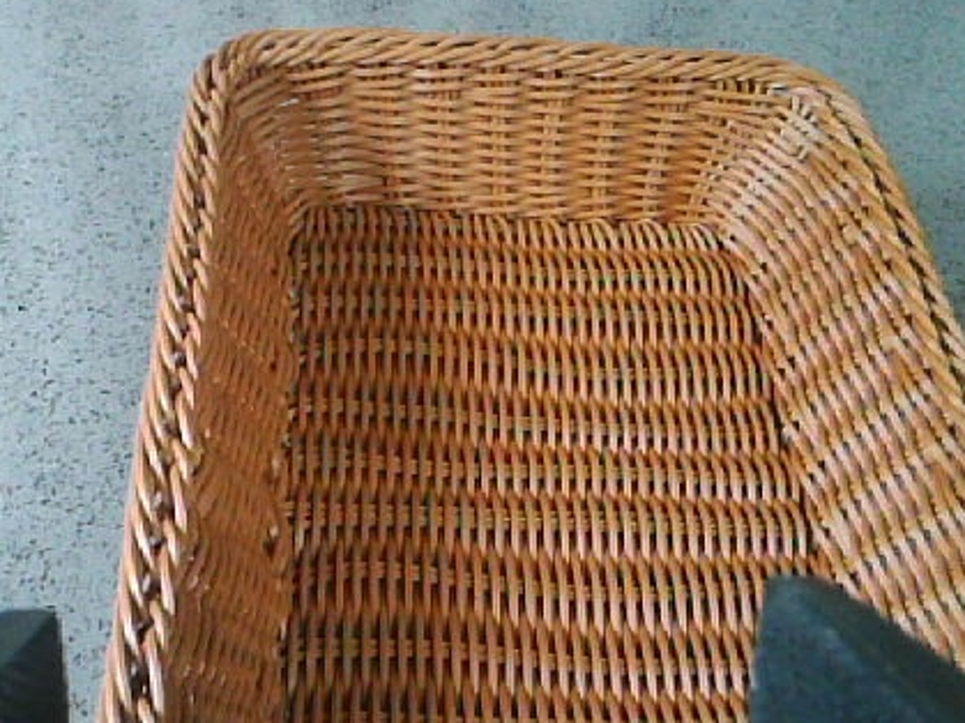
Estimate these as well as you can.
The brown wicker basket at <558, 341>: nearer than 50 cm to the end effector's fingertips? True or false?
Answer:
true
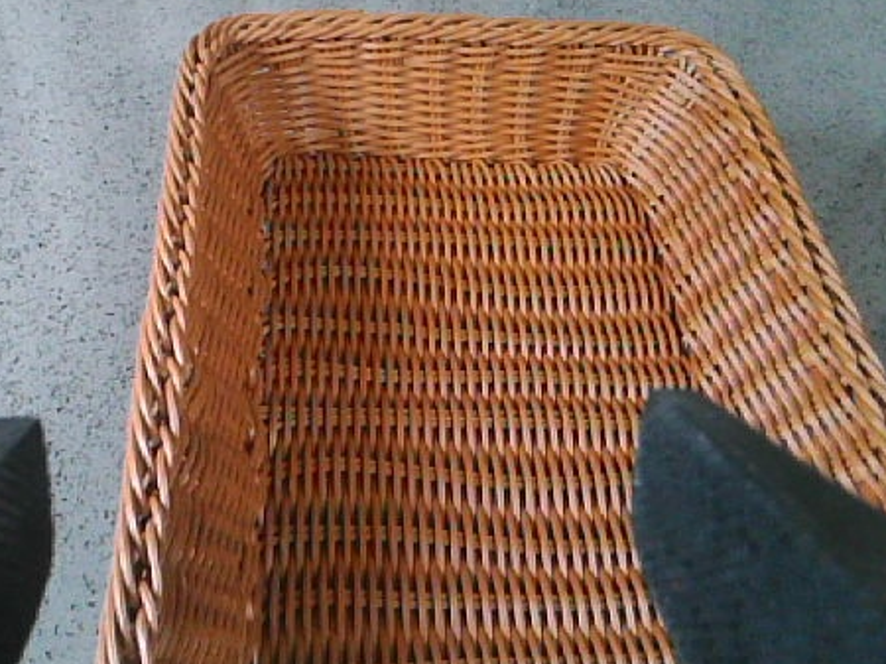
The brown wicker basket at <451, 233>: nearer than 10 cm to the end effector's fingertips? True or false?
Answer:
false
